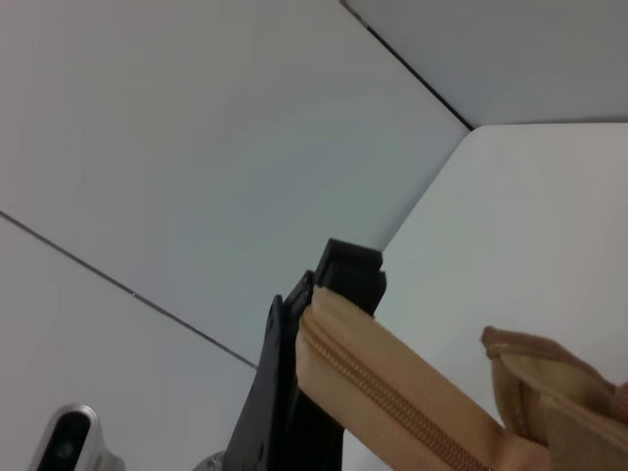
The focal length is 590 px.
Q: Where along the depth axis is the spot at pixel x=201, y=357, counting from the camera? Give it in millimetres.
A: 717mm
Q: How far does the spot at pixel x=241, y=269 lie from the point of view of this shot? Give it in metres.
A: 0.709m
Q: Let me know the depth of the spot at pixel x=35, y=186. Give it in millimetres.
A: 619mm
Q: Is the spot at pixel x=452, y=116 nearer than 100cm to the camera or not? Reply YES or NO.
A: YES
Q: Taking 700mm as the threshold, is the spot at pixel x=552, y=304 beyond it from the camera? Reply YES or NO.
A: NO
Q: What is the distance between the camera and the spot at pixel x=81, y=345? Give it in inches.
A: 26.3in
